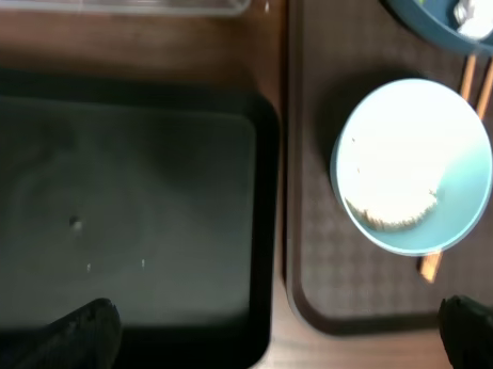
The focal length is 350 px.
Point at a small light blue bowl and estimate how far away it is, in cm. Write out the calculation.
Position in the image: (413, 108)
Edges: (353, 112), (476, 223)
Span in the image = √((476 - 353)² + (223 - 112)²) = 166 px
Real span ≈ 12.1 cm
Distance from the camera = focal length · real span / span in the image = 350 · 12.1 / 166 = 25.5 cm
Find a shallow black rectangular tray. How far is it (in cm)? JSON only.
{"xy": [105, 176], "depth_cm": 24.0}
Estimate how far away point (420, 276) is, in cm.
29.2
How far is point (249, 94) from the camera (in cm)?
22.2
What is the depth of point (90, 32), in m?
0.239
